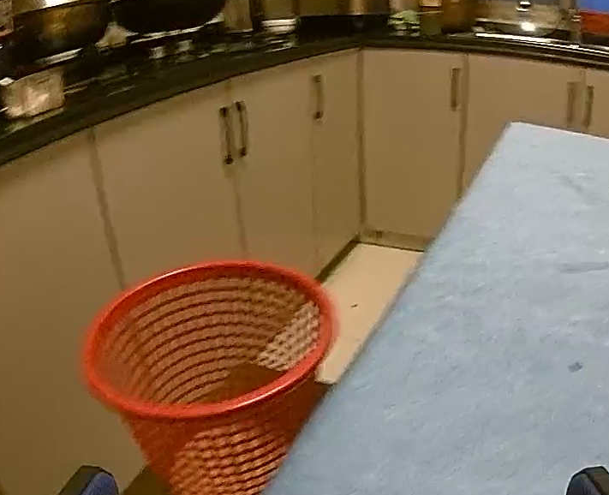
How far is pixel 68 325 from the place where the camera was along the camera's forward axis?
0.804m

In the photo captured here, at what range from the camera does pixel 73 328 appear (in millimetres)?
815

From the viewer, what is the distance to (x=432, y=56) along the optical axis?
5.222 feet

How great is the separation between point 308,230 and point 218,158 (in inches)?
20.54

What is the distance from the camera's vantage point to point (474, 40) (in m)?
1.524

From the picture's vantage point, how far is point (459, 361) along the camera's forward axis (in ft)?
0.822

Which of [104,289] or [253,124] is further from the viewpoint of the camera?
[253,124]

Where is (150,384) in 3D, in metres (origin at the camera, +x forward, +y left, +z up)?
(0.485, 0.152, -0.129)

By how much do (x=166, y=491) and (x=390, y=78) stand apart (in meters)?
1.522

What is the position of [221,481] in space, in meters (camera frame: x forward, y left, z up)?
(0.392, 0.070, -0.187)

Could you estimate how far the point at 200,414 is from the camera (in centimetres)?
32.5

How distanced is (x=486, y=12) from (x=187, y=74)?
1.547 m

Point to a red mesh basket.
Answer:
(211, 365)

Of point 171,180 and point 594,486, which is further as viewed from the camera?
point 171,180

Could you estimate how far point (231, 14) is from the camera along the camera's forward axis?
182.4cm

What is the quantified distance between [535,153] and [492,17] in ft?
5.620

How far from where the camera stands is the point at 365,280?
176.3 cm

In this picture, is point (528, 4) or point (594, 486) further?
point (528, 4)
